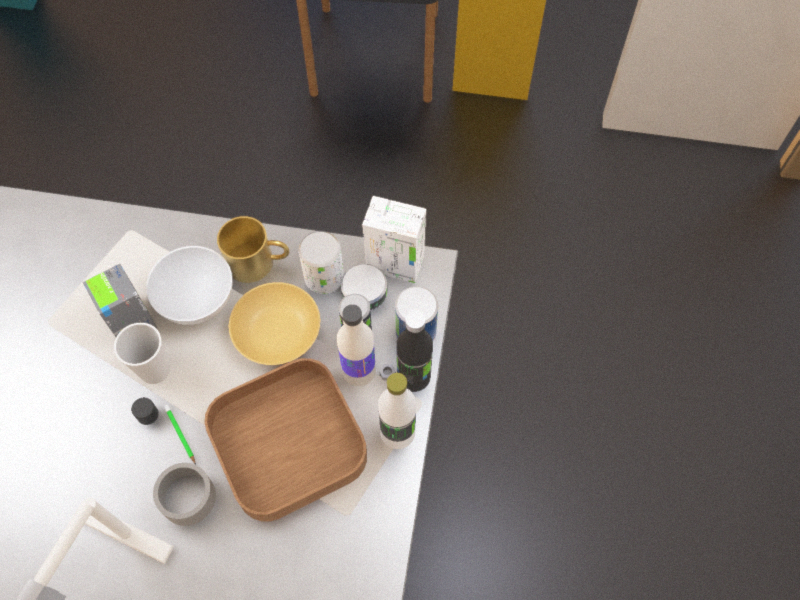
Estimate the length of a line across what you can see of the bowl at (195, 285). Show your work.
Physical size ~ 15.0 cm
Edges: (146, 285), (231, 285)
Apparent size = 231 - 146 = 85 px
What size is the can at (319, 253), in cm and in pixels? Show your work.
Physical size ~ 11.9 cm
Edges: (317, 231), (325, 293)
Apparent size = sqrt((325 - 317)**2 + (293 - 231)**2) = 63 px
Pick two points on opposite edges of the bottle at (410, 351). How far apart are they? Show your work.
Physical size ~ 5.6 cm
Edges: (397, 351), (432, 351)
Apparent size = 432 - 397 = 35 px
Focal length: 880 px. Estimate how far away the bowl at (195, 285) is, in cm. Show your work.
Depth = focal length * physical size / apparent size = 880 * 15.0 / 85 = 155.3 cm
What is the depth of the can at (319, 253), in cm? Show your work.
Depth = focal length * physical size / apparent size = 880 * 11.9 / 63 = 166.2 cm
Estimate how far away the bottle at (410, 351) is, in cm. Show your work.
Depth = focal length * physical size / apparent size = 880 * 5.6 / 35 = 140.8 cm
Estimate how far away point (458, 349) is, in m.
2.501
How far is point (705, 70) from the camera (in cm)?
255.6
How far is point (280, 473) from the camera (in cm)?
146.7
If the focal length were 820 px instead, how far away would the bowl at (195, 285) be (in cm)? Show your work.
Depth = focal length * physical size / apparent size = 820 * 15.0 / 85 = 144.7 cm
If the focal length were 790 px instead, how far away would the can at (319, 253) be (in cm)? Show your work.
Depth = focal length * physical size / apparent size = 790 * 11.9 / 63 = 149.2 cm
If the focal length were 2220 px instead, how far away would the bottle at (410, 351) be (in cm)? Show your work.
Depth = focal length * physical size / apparent size = 2220 * 5.6 / 35 = 355.2 cm
